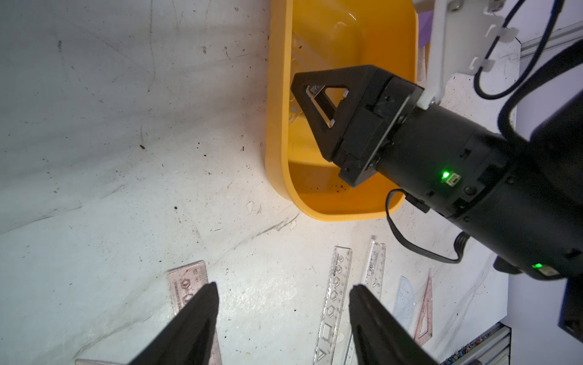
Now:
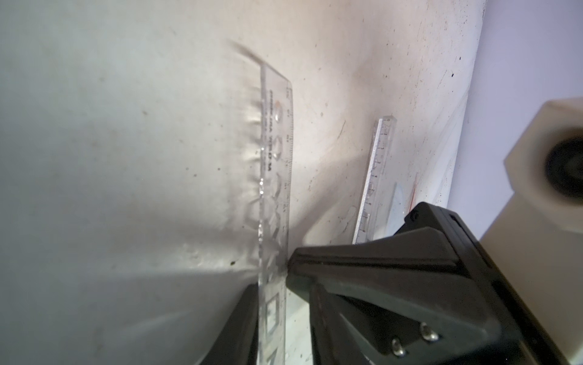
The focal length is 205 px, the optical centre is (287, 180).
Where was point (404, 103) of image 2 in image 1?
[397, 228]
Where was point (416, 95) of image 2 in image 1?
[411, 220]
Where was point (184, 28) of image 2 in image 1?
[288, 241]
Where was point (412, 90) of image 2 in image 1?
[405, 219]
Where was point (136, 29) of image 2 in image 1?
[279, 245]
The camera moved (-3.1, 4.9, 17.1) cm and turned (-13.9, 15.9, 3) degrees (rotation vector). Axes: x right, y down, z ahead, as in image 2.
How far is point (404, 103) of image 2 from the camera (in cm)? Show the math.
In image 1: (397, 228)
Lens distortion: small
Without the rotation = (397, 228) rotated by (13.9, -15.9, -3) degrees = (331, 171)
Shift in x = 331 - 404 = -73 px
Pixels from centre = 331 - 287 = 44 px
Depth = (focal length * move right - pixels from centre * move ahead) / shift = (205 * (-3.1) - 44 * 17.1) / (-73) = (-635.5 - 752.4) / (-73) = -1387.9 / (-73) = 19.0 cm
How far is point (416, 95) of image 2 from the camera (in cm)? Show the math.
In image 1: (411, 220)
Lens distortion: small
Without the rotation = (411, 220) rotated by (13.9, -15.9, -3) degrees = (342, 164)
Shift in x = 342 - 416 = -74 px
Pixels from centre = 342 - 287 = 55 px
Depth = (focal length * move right - pixels from centre * move ahead) / shift = (205 * (-3.1) - 55 * 17.1) / (-74) = (-635.5 - 940.5) / (-74) = -1576 / (-74) = 21.3 cm
